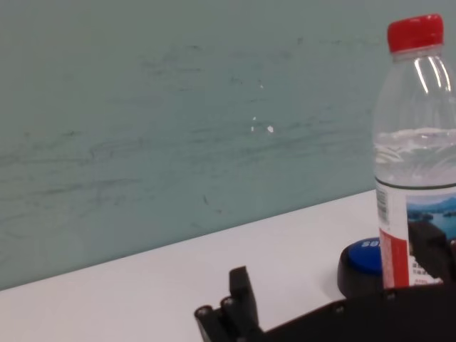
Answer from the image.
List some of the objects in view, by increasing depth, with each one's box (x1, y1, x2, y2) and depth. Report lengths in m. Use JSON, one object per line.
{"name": "clear plastic water bottle", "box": [373, 14, 456, 287], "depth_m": 0.264}
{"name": "blue and black button", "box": [338, 238, 383, 298], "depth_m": 0.367}

